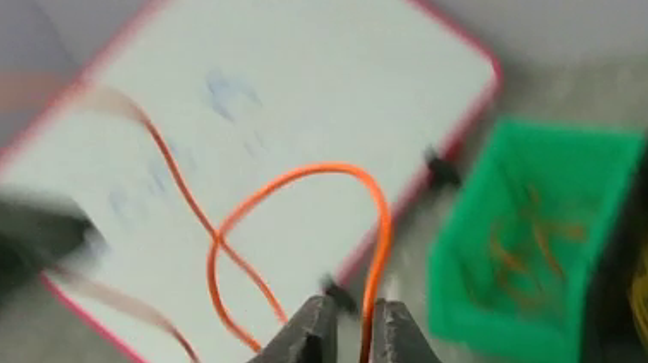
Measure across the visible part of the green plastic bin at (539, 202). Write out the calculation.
Physical size ≈ 18.5 cm
Opposite edges: (492, 354), (558, 126)
Size in pixels = √((558 - 492)² + (354 - 126)²) = 237 px
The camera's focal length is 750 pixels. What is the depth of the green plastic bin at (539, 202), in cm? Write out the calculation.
Depth = focal length × physical size / size in pixels = 750 × 18.5 / 237 = 58.5 cm
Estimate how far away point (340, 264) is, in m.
0.650
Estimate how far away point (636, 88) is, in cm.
69.2
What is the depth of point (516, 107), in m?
0.744
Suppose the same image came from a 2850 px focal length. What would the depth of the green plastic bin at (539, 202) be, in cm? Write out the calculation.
Depth = focal length × physical size / size in pixels = 2850 × 18.5 / 237 = 222.5 cm
